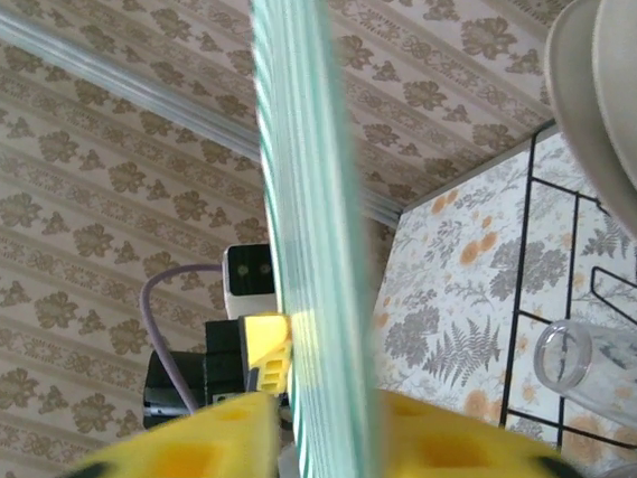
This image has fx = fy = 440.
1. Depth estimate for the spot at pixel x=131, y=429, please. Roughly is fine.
around 0.77m
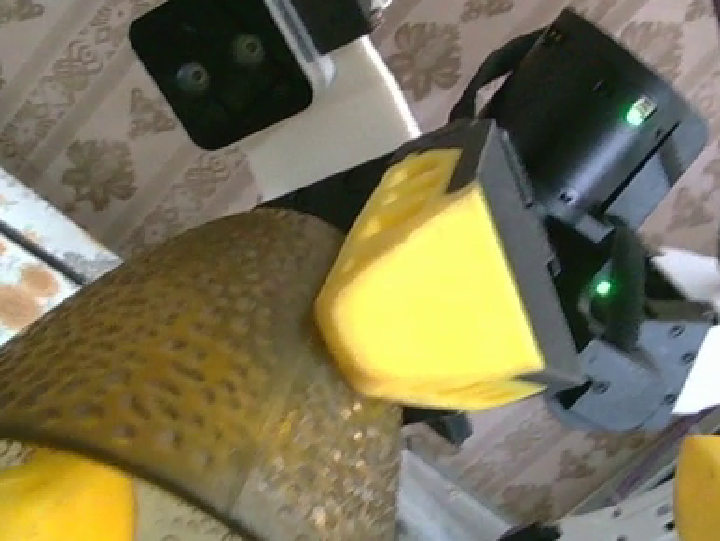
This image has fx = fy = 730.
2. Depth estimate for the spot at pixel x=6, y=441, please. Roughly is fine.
around 0.09m
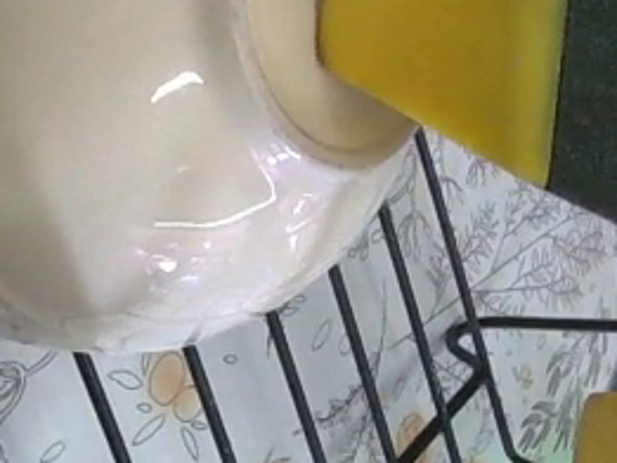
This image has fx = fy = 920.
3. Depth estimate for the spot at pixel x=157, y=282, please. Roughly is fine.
around 0.13m
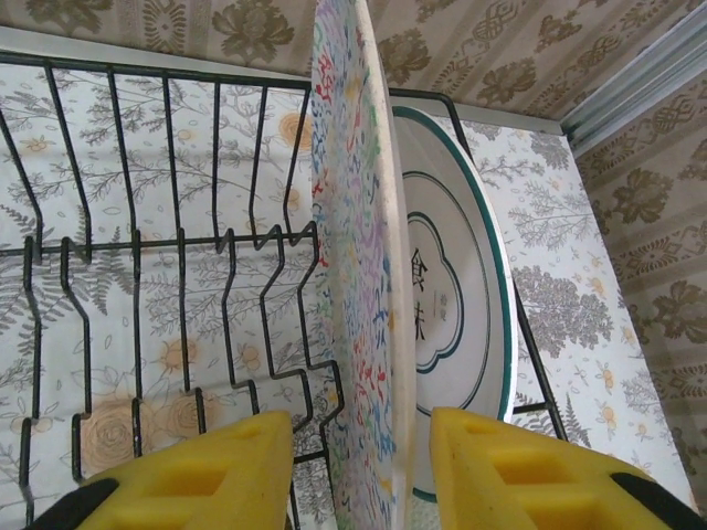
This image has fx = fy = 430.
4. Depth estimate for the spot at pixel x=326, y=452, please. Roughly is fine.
around 0.28m
